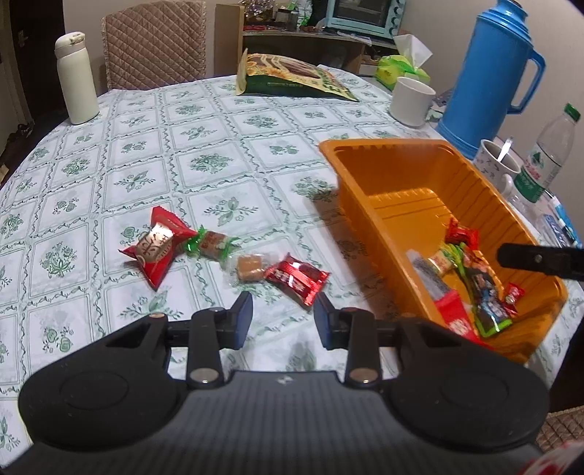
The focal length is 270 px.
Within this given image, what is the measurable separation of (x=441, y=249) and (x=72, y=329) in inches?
14.51

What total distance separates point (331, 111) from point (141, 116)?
0.343m

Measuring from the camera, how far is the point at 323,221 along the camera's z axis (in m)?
0.279

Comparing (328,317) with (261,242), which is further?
(261,242)

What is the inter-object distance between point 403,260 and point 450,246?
12.4 cm

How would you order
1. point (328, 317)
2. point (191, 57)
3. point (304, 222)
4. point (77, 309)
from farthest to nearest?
point (191, 57) > point (304, 222) > point (77, 309) > point (328, 317)

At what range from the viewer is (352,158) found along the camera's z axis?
274 millimetres

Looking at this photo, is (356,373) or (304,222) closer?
(356,373)

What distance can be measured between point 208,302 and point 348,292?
0.118 meters

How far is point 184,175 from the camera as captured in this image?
307 mm

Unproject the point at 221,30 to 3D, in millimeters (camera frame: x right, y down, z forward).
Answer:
(-280, -893, 948)

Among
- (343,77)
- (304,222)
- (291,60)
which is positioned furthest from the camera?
(343,77)

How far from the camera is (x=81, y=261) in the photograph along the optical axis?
0.214 m

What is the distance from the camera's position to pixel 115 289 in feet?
0.666

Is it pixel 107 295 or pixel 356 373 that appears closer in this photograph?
pixel 356 373

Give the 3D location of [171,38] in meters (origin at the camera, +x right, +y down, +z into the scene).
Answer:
(-0.446, -0.761, 0.809)

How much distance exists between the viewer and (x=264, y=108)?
43.9cm

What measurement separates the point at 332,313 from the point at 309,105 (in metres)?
0.451

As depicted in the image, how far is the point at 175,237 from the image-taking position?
218 millimetres

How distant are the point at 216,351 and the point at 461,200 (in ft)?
1.138

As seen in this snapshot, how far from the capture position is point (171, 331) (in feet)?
0.285

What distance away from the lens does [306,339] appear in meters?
0.198

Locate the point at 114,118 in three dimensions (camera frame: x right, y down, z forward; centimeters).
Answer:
(-30.9, -20.5, 39.4)
